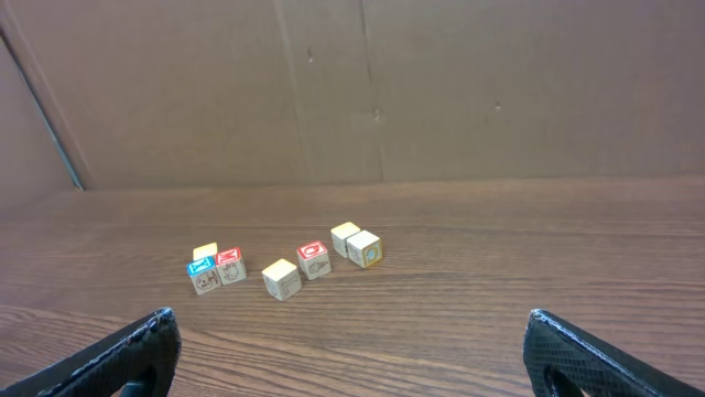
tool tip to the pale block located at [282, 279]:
30.8 cm.
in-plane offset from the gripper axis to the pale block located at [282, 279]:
7.4 cm to the left / 17.2 cm down.
